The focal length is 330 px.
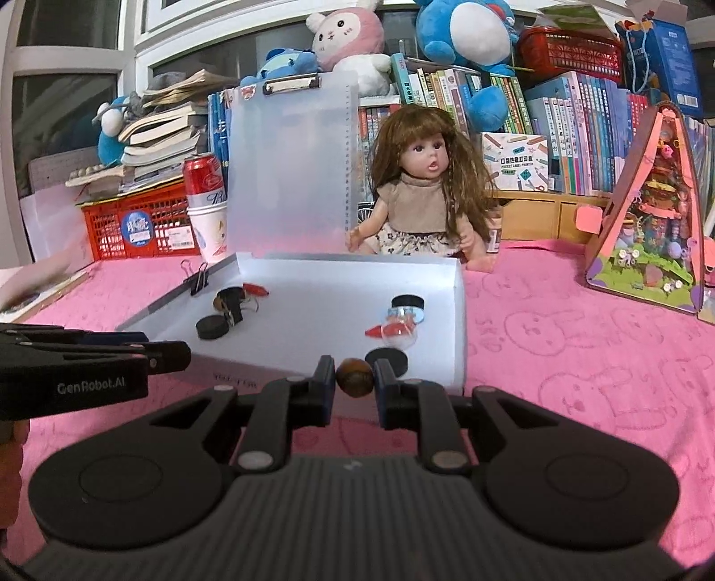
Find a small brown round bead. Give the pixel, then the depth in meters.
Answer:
(355, 379), 0.140 meters

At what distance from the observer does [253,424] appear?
6.9 cm

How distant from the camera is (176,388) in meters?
0.232

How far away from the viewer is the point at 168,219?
575mm

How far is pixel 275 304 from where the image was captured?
1.178 ft

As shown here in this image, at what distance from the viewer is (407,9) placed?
0.542 m

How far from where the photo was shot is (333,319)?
321mm

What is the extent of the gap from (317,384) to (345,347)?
0.584 ft

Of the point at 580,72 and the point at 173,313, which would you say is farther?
the point at 580,72

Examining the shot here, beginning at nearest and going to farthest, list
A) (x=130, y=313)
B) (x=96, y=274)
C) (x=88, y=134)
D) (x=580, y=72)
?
(x=130, y=313)
(x=580, y=72)
(x=96, y=274)
(x=88, y=134)

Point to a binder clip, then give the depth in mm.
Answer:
(199, 277), 369 mm

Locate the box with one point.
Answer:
[460,313]

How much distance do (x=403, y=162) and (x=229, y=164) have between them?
29.9cm

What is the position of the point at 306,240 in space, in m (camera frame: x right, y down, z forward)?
(-0.073, -0.068, 0.501)

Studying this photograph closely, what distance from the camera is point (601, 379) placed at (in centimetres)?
20.3

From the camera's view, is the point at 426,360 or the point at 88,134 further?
the point at 88,134

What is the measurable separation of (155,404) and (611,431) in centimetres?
33.2

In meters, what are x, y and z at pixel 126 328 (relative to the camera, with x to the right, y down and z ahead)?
(-0.219, 0.042, 0.264)

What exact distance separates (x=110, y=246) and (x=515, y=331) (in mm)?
811

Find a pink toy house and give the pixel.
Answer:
(648, 223)

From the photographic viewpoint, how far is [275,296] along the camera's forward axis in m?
0.375
